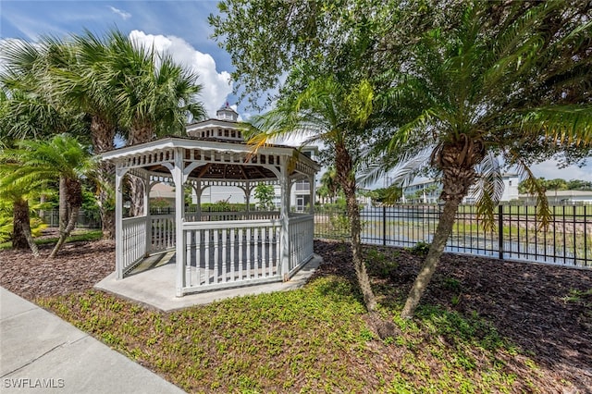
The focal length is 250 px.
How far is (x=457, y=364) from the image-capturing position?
288 cm

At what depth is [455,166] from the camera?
336 cm

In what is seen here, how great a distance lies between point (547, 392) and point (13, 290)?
879cm

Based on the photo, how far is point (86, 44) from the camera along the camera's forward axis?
299 inches

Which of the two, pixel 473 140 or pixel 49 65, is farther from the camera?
pixel 49 65

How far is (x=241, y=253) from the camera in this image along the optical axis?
4.91 meters

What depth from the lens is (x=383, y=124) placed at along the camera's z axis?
448cm

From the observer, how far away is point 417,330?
3.38m

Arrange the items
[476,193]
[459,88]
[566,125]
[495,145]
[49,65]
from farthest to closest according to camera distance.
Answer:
1. [49,65]
2. [476,193]
3. [495,145]
4. [459,88]
5. [566,125]

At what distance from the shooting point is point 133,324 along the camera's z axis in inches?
149

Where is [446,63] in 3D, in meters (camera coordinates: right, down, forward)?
(1.86, -1.65, 3.08)

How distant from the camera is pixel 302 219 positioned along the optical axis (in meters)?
6.33

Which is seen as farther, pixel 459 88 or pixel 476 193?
pixel 476 193

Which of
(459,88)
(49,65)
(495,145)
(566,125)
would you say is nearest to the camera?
(566,125)

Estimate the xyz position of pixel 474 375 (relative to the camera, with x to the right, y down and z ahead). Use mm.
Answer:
(1960, 1971, 2738)

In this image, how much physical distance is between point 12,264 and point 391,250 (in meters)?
11.2

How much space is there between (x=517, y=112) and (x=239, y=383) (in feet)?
15.5

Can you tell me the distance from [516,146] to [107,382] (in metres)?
6.91

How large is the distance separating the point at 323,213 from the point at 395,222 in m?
3.24

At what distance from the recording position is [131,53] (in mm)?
7730

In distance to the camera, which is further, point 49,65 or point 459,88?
point 49,65

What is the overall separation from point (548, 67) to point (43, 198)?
2133cm

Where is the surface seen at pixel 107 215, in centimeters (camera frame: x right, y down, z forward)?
(-727, 70, 960)
